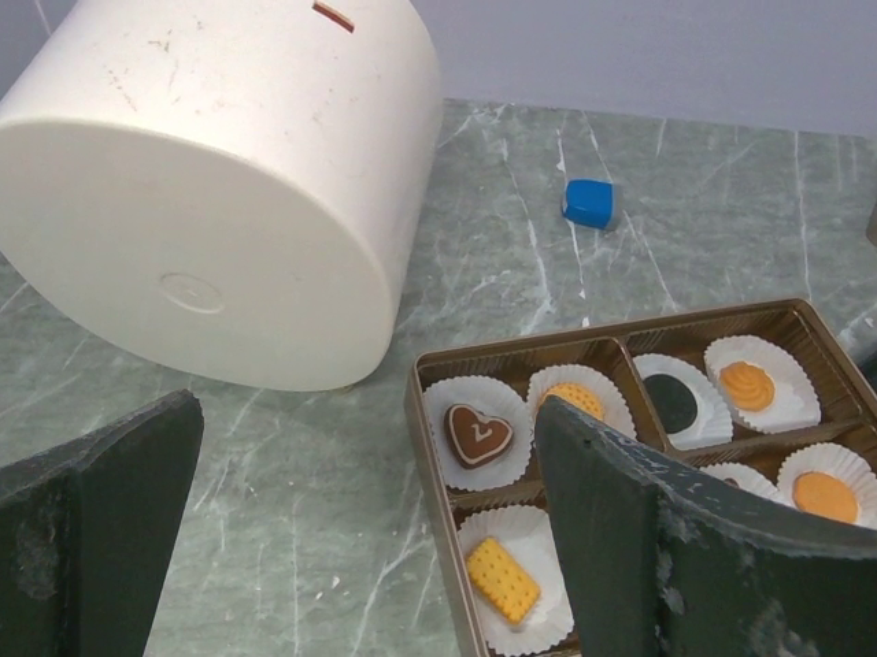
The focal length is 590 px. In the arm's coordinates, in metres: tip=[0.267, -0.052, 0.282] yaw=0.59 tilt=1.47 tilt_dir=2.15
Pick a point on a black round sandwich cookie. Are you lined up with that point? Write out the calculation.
Black round sandwich cookie: at (672, 397)
Where the gripper would land, going straight down: (341, 591)
Gap right in the image ≈ 0.244 m
Gap up in the image ≈ 0.139 m
Image right, in the arm's axes = (cos(yaw), sin(yaw)) = (cos(0.59), sin(0.59)) = (0.831, 0.556)
Image up, in the arm's axes = (-sin(yaw), cos(yaw)) = (-0.556, 0.831)
Move = gap right · image right + gap up · image up = 0.244 · (0.831, 0.556) + 0.139 · (-0.556, 0.831) = (0.125, 0.251) m
Goal = tip + move = (0.267, -0.052) + (0.125, 0.251) = (0.392, 0.199) m
Distance to move = √(0.125² + 0.251²) = 0.280 m
Lined up (within 0.02 m)? 0.280 ≥ 0.02, so no
